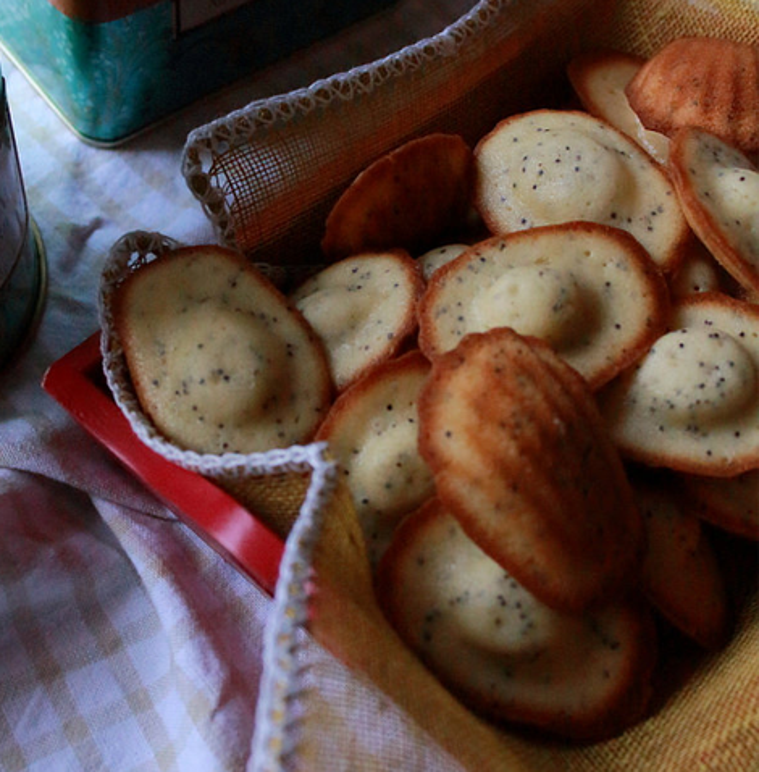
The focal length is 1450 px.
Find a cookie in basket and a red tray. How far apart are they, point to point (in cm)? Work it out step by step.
Cookie in basket: pixel (532, 467), depth ≈ 34.4 cm
Red tray: pixel (162, 472), depth ≈ 37.3 cm
Offset in the image plane ≈ 9.2 cm
Depth offset = 37.3 − 34.4 = 2.9 cm
Distance = √(offset in the image plane² + depth offset²) = √(9.2² + 2.9²) = 9.6 cm
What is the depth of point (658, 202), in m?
0.421
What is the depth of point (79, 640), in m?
0.412
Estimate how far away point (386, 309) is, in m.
0.400
